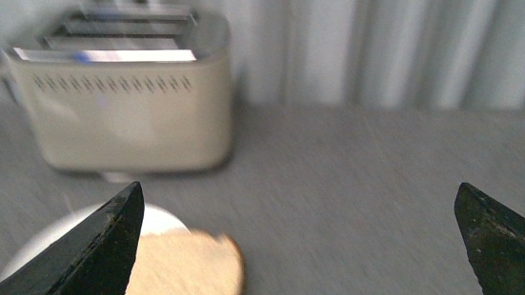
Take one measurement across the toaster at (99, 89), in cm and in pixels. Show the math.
Real span ≈ 24.0 cm
Edges: (19, 91), (230, 86)
Span in the image = √((230 - 19)² + (91 - 86)²) = 211 px
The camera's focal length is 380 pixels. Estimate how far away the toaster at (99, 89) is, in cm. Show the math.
Depth = focal length · real span / span in the image = 380 · 24.0 / 211 = 43.2 cm
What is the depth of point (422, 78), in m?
0.69
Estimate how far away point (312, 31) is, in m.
0.64
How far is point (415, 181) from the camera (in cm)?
51.2
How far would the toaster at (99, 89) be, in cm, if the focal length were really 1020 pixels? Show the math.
Depth = focal length · real span / span in the image = 1020 · 24.0 / 211 = 116.0 cm
